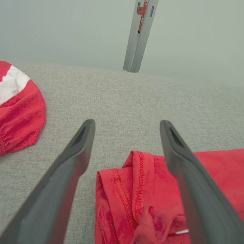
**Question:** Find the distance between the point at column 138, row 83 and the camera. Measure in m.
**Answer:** about 0.371 m

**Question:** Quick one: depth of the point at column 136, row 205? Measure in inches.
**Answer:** about 5.4 in

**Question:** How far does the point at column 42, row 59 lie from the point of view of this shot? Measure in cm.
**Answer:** about 65.0 cm

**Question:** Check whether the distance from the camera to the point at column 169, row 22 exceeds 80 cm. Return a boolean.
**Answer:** false

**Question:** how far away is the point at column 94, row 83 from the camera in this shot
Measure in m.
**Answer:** about 0.334 m

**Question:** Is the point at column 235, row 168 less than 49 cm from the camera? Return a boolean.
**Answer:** true

